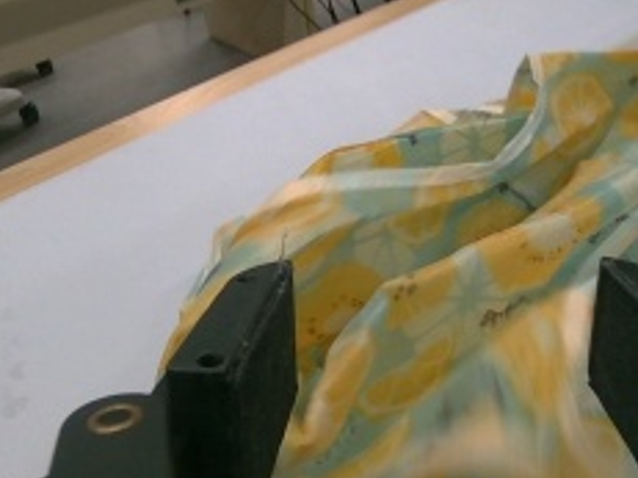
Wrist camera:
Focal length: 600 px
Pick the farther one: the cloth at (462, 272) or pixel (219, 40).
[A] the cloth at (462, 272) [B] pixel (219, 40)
[B]
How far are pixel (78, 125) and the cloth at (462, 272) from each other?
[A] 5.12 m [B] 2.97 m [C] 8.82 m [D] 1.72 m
[D]
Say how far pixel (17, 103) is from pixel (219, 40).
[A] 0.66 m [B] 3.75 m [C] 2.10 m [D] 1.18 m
[A]
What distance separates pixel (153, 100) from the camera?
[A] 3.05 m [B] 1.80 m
[B]
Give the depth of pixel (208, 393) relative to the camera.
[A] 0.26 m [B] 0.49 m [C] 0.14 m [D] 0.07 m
[D]
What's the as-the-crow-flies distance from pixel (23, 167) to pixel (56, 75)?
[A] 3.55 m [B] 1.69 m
[B]
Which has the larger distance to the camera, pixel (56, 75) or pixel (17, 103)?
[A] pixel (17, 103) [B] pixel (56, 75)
[B]
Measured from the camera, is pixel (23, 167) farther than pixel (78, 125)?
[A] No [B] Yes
[A]
